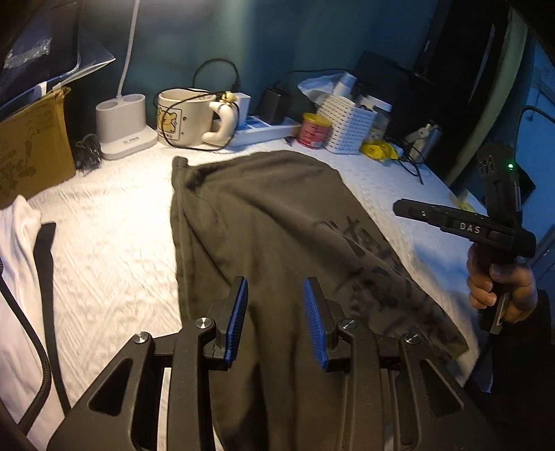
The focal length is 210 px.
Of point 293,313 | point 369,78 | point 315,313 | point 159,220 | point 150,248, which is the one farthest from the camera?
point 369,78

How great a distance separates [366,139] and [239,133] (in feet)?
0.998

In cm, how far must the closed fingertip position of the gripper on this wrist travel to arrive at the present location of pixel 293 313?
3.6

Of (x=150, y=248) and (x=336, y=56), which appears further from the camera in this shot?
(x=336, y=56)

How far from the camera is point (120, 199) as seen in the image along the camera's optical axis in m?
0.196

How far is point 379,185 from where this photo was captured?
38.4 centimetres

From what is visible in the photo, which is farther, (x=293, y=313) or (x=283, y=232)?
(x=283, y=232)

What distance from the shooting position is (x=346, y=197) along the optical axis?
10.88 inches

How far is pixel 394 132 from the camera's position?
582 millimetres

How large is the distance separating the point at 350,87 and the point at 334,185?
0.836 feet

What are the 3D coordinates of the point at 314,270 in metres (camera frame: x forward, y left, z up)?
(0.185, -0.035, -0.036)

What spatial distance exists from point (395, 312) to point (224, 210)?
0.189 metres

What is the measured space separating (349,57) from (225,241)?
0.423 meters

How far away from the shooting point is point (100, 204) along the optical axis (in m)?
0.183

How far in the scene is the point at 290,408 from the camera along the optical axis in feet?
0.344

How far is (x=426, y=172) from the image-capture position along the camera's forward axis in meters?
0.552

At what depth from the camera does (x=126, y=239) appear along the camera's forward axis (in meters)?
0.170

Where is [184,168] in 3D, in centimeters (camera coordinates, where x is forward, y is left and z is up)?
(22.6, 10.6, 7.2)

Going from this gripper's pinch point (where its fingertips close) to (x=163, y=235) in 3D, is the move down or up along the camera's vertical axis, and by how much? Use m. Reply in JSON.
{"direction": "up", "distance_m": 0.030}

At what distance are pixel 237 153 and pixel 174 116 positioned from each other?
0.119 meters

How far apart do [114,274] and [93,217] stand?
8.3 centimetres

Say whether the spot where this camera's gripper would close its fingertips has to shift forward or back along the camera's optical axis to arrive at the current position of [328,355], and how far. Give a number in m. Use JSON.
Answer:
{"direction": "back", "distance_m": 0.064}

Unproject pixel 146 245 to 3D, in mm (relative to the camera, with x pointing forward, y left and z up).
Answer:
(174, 121, -14)

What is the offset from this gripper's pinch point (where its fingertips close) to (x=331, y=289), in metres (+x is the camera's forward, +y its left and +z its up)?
(0.048, -0.050, -0.017)

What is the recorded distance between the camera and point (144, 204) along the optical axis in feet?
0.666

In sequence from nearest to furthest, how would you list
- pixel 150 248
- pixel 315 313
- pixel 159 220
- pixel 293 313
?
pixel 315 313 < pixel 293 313 < pixel 150 248 < pixel 159 220

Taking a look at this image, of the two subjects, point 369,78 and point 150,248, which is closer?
point 150,248
